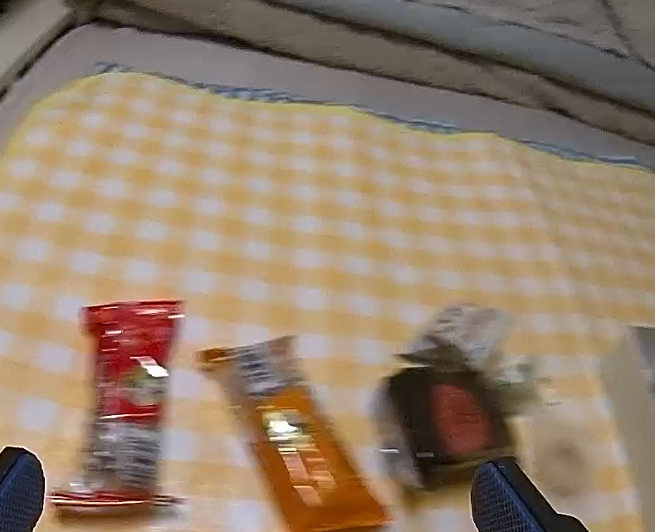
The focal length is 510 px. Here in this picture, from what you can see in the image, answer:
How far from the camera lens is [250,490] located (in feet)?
0.826

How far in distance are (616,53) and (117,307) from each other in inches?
34.68

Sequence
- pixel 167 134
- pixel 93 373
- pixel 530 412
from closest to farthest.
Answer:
1. pixel 93 373
2. pixel 530 412
3. pixel 167 134

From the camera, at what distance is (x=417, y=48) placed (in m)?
0.708

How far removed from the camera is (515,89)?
74.5cm

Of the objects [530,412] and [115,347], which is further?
[530,412]

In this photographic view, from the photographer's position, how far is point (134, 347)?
269 millimetres

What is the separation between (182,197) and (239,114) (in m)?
0.147

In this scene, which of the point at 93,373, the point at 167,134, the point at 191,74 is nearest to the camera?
the point at 93,373

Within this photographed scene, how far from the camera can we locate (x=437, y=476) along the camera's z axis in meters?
0.263

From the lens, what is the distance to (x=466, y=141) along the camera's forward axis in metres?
0.562

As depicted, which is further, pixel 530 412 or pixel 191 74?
pixel 191 74

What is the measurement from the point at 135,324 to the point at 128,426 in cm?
6.8

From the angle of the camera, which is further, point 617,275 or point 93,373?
point 617,275

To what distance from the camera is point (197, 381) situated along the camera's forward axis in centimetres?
29.2

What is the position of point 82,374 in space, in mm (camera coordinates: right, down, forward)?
(-136, 60, 267)

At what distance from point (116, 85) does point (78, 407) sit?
13.48 inches

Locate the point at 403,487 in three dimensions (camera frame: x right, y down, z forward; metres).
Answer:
(0.046, 0.124, 0.277)

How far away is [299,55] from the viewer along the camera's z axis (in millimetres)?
684

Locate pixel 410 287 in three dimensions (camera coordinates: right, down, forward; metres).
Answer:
(0.063, 0.016, 0.396)

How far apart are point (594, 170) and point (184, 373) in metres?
0.550

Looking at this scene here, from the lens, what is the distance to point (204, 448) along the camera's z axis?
262 mm

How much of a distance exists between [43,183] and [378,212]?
27.6 cm
